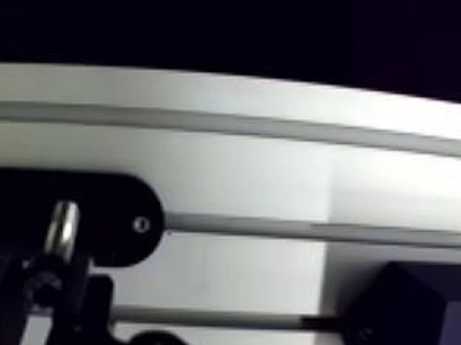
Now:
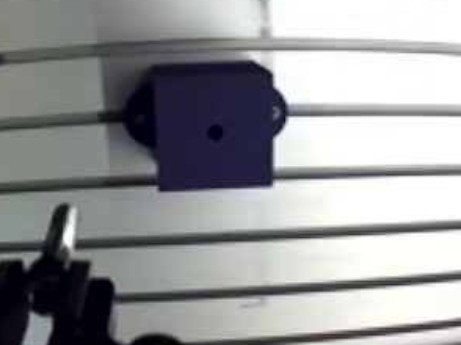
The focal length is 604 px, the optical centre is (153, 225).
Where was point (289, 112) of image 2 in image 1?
out of view
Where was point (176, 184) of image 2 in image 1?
out of view
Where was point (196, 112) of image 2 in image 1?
out of view
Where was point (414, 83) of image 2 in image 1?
out of view
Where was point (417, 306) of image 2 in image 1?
out of view
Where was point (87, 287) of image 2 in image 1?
on the gripper
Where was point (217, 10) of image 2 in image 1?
out of view
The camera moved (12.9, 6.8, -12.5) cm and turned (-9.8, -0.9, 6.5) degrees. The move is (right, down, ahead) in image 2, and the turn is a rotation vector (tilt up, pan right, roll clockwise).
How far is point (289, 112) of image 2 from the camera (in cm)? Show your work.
In image 1: out of view, so can't triangulate
Depth by eye ~ 44.1 cm
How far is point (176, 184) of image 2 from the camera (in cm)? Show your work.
In image 1: out of view, so can't triangulate
Depth by eye ~ 38.3 cm
